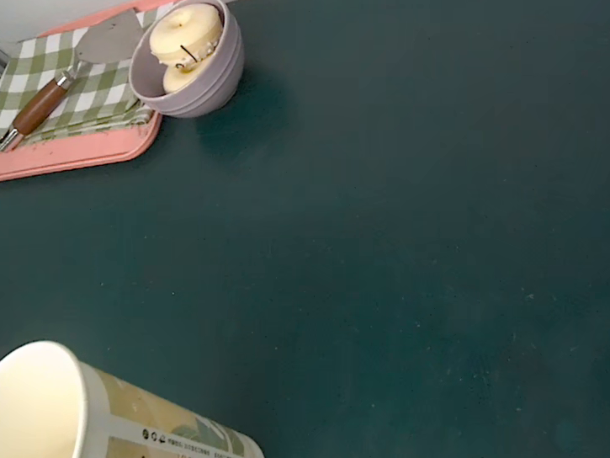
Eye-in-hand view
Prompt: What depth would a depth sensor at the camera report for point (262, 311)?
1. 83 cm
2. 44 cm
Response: 2

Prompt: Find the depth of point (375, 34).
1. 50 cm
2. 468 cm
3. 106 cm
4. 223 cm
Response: 1

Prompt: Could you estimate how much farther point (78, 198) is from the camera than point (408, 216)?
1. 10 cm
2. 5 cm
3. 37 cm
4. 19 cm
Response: 4

